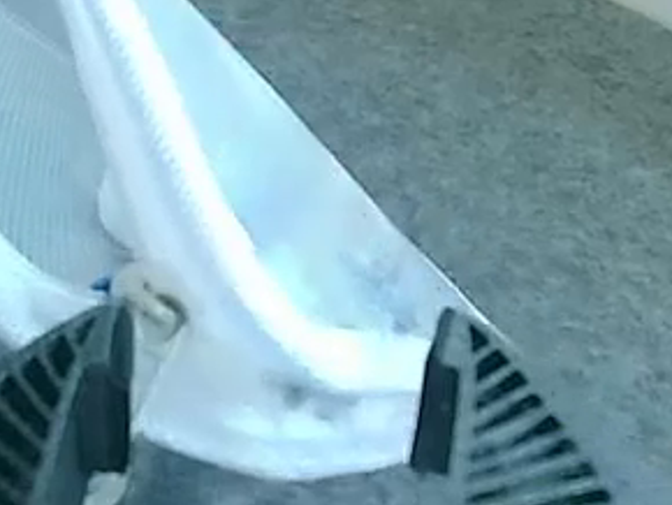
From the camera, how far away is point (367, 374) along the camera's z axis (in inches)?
6.33

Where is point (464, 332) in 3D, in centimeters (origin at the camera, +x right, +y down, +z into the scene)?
(1.5, 0.9, 12.5)

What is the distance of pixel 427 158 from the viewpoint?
1.421 feet

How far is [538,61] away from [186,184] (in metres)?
0.386

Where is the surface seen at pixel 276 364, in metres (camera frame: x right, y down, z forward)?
(-0.009, 0.017, 0.158)

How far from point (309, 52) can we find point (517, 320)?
164 millimetres

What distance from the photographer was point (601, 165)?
0.456 m

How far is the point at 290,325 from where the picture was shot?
0.509 ft

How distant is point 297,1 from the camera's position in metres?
0.498

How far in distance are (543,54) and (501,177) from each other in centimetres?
10.7

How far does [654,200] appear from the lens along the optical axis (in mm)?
448

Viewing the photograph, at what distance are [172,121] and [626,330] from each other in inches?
10.76

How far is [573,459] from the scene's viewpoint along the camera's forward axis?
0.338 feet

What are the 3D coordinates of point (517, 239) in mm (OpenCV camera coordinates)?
(68, -5, 409)

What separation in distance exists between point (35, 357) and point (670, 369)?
0.993 ft

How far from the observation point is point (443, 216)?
1.344 feet

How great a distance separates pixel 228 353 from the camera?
0.519 ft
